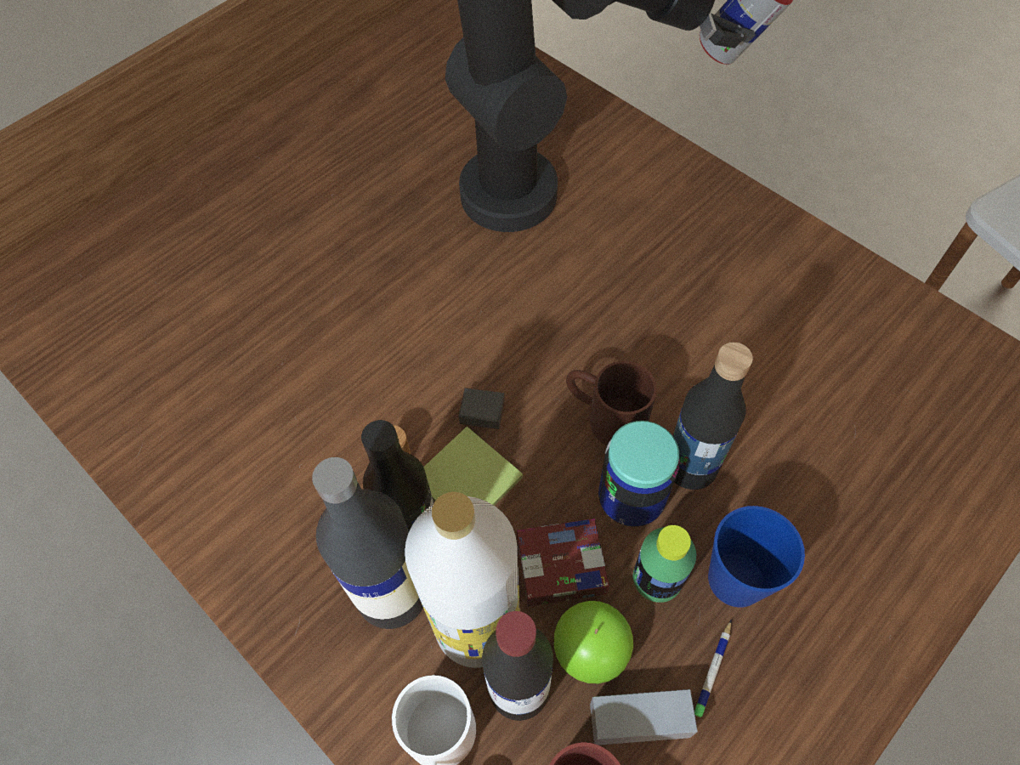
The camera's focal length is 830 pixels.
the bottle at (463, 572) camera distance (inches) = 24.0
which nearer the mug at (617, 393) or the surface at (599, 742) = surface at (599, 742)
farther from camera (the surface at (539, 182) vs the block at (481, 408)) = surface at (539, 182)
the surface at (424, 289) camera range (inches) = 41.9
the surface at (745, 551) vs the surface at (971, 698) closest = surface at (745, 551)
the surface at (994, 176) depth (inches) = 79.4
the surface at (368, 601) depth from viewpoint (inches) = 29.9
